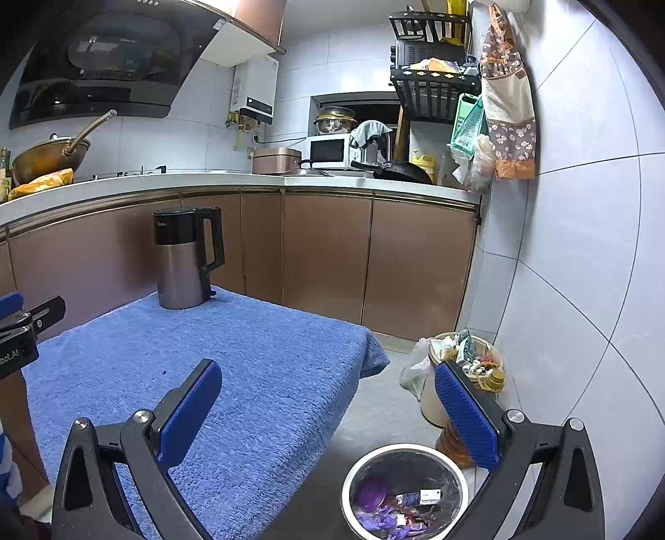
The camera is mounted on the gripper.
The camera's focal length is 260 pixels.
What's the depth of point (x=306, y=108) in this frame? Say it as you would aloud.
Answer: one hundred fifty-one centimetres
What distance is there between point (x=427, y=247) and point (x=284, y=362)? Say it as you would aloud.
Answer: eighty-three centimetres
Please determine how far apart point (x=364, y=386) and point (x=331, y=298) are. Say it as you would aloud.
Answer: forty-seven centimetres
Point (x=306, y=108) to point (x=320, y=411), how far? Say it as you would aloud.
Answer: one hundred eighty-nine centimetres
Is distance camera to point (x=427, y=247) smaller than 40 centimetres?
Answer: no
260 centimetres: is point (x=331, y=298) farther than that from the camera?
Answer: no
